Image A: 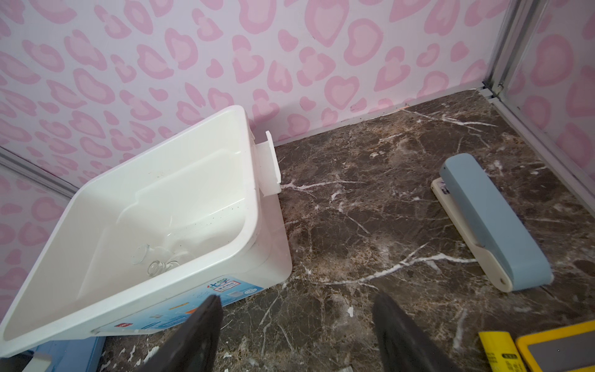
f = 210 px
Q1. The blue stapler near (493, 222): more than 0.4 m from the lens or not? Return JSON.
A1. {"answer": false}

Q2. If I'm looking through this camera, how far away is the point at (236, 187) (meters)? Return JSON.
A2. {"answer_m": 0.418}

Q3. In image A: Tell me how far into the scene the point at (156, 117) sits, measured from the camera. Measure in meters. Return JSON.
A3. {"answer_m": 0.500}

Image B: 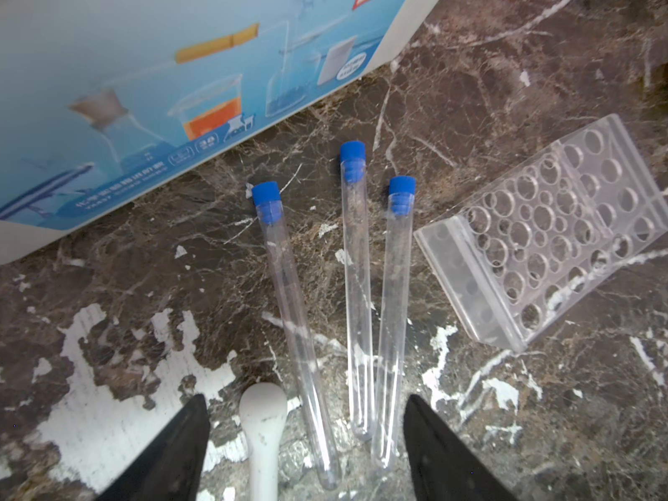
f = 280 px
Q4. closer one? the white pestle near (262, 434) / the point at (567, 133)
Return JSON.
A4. {"answer": "white pestle near (262, 434)"}

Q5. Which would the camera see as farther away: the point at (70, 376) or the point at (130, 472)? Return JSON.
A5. {"answer": "point at (70, 376)"}

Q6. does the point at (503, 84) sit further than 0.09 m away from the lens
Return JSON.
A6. {"answer": true}

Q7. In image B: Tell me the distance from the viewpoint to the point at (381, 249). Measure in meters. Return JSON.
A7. {"answer_m": 0.183}

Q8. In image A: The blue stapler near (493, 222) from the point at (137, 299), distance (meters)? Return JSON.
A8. {"answer_m": 0.367}

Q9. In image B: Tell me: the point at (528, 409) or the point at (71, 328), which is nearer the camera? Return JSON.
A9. {"answer": "point at (71, 328)"}

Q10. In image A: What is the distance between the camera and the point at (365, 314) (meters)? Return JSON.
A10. {"answer_m": 0.268}

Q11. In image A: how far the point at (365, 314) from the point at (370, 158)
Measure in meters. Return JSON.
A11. {"answer_m": 0.245}

